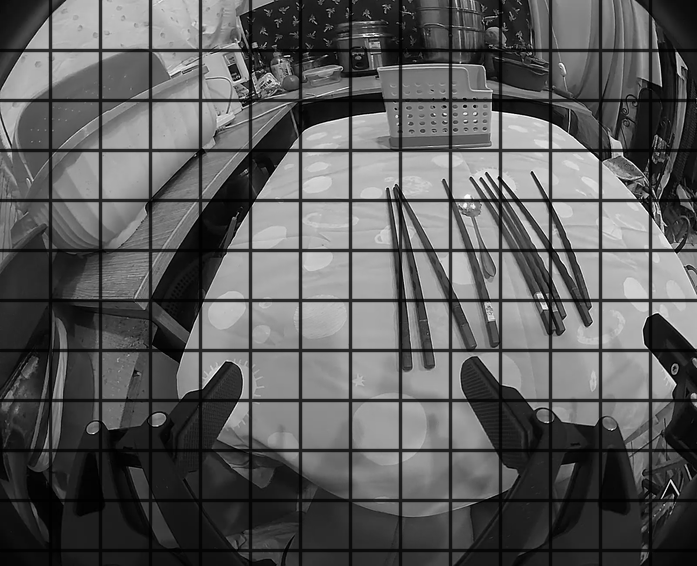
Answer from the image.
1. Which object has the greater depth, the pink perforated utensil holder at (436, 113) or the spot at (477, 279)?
The pink perforated utensil holder at (436, 113).
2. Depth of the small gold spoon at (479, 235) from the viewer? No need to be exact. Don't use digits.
Two hundred fifty-seven millimetres.
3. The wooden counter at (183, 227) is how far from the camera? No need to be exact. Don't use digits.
Two hundred seventy-one millimetres.
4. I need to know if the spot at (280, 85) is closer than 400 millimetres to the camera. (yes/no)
No.
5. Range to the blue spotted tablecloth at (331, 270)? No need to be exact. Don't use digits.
Two hundred sixty-five millimetres.
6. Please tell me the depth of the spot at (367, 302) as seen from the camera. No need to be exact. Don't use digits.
Two hundred thirty-four millimetres.
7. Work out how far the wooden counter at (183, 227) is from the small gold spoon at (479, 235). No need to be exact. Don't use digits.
Three hundred thirty-six millimetres.
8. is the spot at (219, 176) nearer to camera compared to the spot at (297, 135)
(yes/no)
Yes.
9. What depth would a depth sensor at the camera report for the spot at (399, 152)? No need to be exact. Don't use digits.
Four hundred four millimetres.
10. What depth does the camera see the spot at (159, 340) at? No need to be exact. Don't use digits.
Three hundred twelve millimetres.
